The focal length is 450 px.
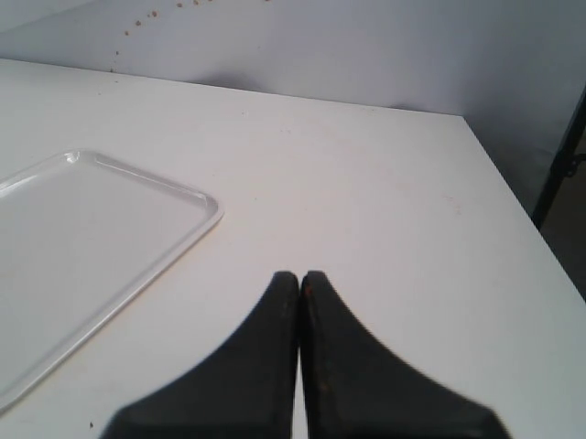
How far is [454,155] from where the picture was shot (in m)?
0.619

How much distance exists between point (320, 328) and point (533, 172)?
80.5 cm

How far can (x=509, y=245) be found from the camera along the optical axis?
0.458 meters

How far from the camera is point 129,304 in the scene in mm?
336

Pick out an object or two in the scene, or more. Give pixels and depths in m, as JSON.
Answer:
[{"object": "dark post", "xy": [567, 151], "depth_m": 0.750}, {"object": "tray", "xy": [184, 196], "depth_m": 0.451}]

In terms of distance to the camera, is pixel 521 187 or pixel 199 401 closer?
pixel 199 401

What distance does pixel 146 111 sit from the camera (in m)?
0.614

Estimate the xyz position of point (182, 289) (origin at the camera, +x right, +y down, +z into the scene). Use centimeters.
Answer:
(-8.5, 7.0, 35.4)

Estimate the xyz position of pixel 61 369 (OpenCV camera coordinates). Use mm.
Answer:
(-144, 107, 286)

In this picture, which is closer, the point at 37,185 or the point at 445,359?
the point at 445,359

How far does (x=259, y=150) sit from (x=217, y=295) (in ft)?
0.824

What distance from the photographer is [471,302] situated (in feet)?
1.255

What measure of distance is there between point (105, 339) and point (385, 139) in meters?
0.452

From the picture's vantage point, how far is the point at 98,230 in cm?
39.7

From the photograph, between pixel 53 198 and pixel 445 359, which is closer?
pixel 445 359

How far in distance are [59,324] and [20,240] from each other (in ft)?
0.339

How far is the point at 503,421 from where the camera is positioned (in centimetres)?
29.4

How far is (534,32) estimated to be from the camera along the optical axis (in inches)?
25.49
